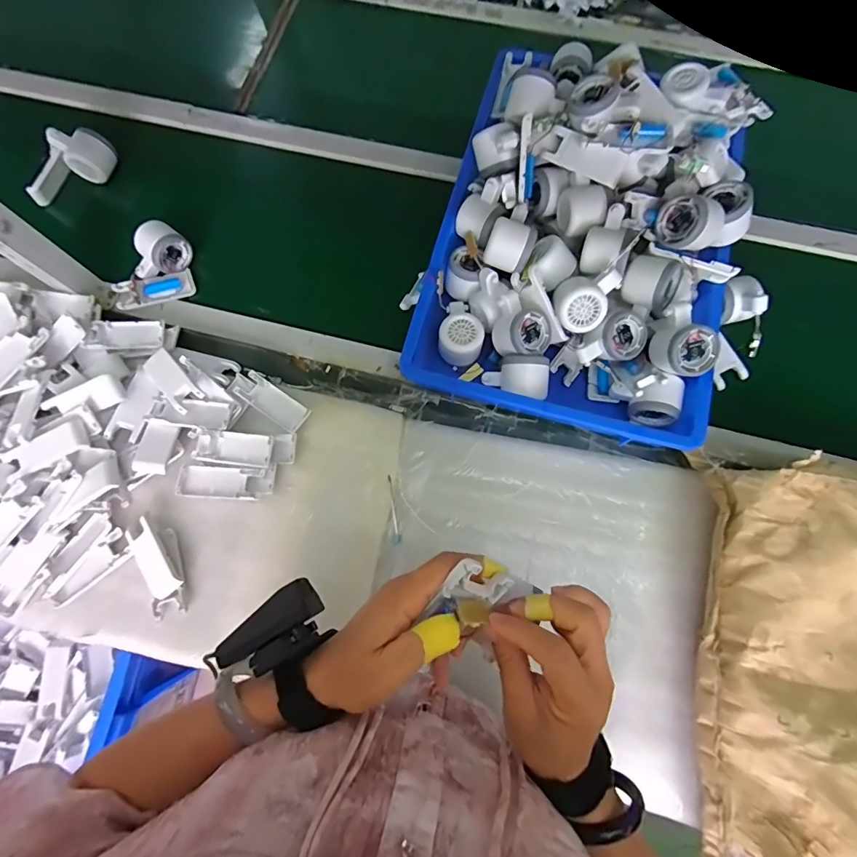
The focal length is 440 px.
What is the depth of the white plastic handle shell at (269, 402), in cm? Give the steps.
Edges: (232, 423), (304, 423)
Real span ~ 9.6 cm
Span in pixels = 304 - 232 = 72 px
Distance = focal length * real span / span in pixels = 440 * 9.6 / 72 = 58.7 cm
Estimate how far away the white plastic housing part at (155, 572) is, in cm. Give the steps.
Edges: (144, 516), (180, 612)
Real span ~ 12.5 cm
Span in pixels = sqrt((180 - 144)**2 + (612 - 516)**2) = 103 px
Distance = focal length * real span / span in pixels = 440 * 12.5 / 103 = 53.4 cm
